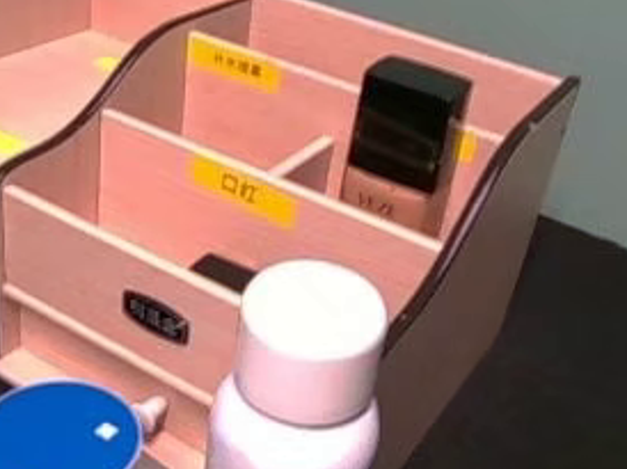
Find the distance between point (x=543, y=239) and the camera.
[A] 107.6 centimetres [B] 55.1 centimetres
[B] 55.1 centimetres
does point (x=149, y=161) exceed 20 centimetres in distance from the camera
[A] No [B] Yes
[B] Yes
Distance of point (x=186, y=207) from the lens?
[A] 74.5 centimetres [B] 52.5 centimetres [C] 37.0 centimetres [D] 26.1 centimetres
[C] 37.0 centimetres
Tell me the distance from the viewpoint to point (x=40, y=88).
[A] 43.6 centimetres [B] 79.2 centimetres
[A] 43.6 centimetres
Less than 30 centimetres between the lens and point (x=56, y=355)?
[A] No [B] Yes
[A] No
